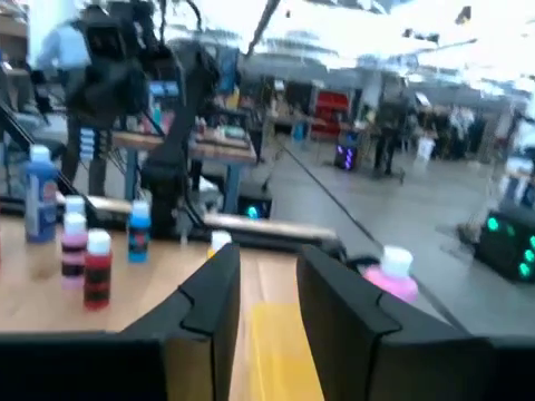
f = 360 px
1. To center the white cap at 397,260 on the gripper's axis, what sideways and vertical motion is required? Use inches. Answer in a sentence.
The gripper should go 5.6 in right and 4.8 in down.
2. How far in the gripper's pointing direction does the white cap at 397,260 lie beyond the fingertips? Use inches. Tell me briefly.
The white cap at 397,260: 8.2 in.
